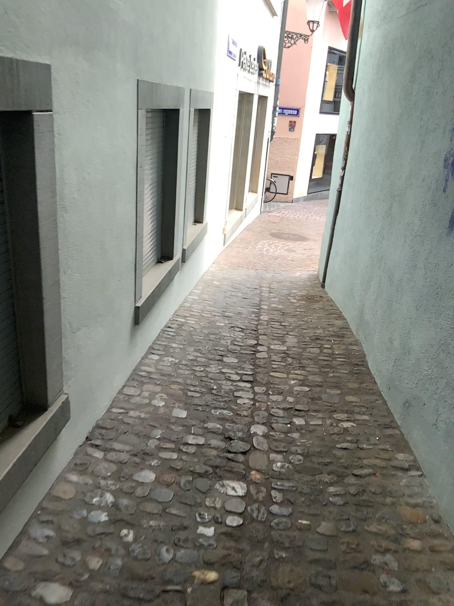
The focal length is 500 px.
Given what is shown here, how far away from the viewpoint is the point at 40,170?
1789 millimetres

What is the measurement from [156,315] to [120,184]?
1.40 meters

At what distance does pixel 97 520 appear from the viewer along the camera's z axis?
206 centimetres

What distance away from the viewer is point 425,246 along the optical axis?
283cm

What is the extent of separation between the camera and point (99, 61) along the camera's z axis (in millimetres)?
2172

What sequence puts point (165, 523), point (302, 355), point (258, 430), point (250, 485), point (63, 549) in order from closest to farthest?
1. point (63, 549)
2. point (165, 523)
3. point (250, 485)
4. point (258, 430)
5. point (302, 355)

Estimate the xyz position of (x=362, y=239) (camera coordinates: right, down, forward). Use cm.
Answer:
(118, -50, 438)

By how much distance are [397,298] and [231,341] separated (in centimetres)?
137

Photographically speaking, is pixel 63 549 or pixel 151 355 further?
pixel 151 355

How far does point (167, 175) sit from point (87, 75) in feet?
6.48

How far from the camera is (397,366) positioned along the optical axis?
121 inches

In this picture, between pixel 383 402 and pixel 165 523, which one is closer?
pixel 165 523

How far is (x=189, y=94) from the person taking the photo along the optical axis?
13.7 feet

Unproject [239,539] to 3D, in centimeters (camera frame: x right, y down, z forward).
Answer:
(5, 100, 207)

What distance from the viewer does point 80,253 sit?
2258 millimetres

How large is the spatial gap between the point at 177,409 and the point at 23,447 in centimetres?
118

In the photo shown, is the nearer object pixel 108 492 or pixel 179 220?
pixel 108 492

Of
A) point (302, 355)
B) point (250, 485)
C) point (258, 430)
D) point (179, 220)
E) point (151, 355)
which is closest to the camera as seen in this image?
point (250, 485)

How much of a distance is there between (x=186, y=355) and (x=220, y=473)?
133cm

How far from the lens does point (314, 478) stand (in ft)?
8.10

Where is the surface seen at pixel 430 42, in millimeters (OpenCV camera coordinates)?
(1231, -1528, 3037)

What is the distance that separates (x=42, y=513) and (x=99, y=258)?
1170 mm

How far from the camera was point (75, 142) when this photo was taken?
6.67 feet
